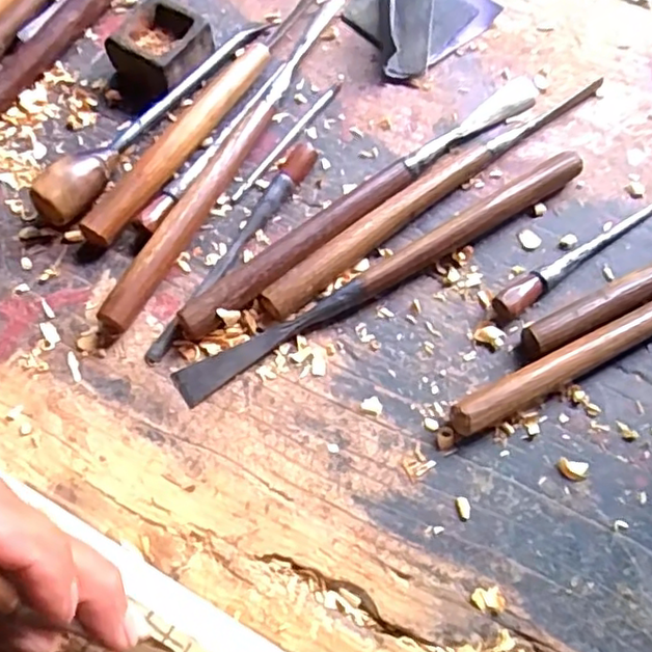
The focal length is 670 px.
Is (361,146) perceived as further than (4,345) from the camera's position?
Yes

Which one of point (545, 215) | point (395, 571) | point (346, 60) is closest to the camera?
point (395, 571)

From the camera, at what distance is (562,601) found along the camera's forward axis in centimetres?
30.5

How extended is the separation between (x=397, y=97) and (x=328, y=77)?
0.045 m

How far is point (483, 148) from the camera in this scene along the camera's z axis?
388 millimetres

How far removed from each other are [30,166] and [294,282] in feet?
0.585

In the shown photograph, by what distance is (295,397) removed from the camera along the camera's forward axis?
1.109 feet

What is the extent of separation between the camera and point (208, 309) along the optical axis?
33.9 cm

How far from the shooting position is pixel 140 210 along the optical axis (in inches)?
14.30

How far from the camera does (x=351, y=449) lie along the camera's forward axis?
1.077ft

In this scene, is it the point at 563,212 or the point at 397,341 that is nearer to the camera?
the point at 397,341

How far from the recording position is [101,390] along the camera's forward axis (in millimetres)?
336

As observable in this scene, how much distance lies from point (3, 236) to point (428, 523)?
275mm

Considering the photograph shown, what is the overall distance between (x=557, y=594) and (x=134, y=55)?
371mm

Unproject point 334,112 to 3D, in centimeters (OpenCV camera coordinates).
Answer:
(0.5, -13.1, 41.0)

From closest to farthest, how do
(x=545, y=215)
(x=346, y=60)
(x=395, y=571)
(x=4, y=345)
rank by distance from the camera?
(x=395, y=571)
(x=4, y=345)
(x=545, y=215)
(x=346, y=60)

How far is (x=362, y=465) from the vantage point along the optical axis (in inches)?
12.81

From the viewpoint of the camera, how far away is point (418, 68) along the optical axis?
0.420 meters

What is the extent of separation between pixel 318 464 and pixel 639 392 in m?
0.171

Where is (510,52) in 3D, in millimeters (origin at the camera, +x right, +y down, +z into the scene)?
(120, -177, 433)

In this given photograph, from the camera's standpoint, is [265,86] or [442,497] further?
[265,86]

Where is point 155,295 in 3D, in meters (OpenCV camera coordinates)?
(-0.091, -0.016, 0.355)

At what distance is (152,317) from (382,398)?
128mm
